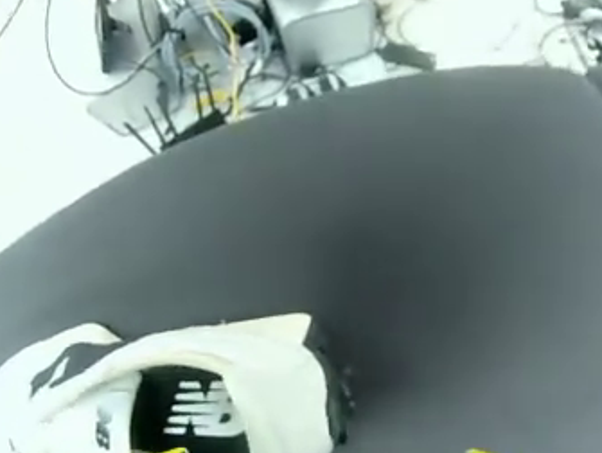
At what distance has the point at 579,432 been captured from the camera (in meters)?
0.168

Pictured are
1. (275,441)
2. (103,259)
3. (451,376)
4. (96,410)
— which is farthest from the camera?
(103,259)

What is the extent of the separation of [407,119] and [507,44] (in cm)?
120.4

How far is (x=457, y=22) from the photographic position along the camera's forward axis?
1121 millimetres

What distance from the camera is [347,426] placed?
19.7 centimetres

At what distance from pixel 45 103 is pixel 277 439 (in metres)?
1.825

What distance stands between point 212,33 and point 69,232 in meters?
0.863

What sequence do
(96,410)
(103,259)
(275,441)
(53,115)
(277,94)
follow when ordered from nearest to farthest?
(275,441)
(96,410)
(103,259)
(277,94)
(53,115)

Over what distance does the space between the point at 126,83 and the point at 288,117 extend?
802 millimetres

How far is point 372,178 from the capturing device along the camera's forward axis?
0.231 metres

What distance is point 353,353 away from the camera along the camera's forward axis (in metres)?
0.207

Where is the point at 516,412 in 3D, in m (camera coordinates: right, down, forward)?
(0.130, 0.106, 0.181)

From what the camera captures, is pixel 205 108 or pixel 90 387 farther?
pixel 205 108

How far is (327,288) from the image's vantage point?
219 mm

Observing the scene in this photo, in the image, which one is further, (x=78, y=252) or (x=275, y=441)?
(x=78, y=252)

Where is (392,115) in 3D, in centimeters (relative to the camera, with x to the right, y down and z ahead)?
(5.8, -7.5, 24.0)

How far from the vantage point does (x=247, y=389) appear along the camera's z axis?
0.406 feet

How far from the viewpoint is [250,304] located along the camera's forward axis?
225 mm

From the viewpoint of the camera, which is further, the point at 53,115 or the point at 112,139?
the point at 53,115

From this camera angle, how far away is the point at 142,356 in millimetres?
148

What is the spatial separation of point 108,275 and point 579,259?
0.321m

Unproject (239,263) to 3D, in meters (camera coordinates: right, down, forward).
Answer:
(-0.038, 0.022, 0.232)

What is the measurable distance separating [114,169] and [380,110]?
3.717 ft
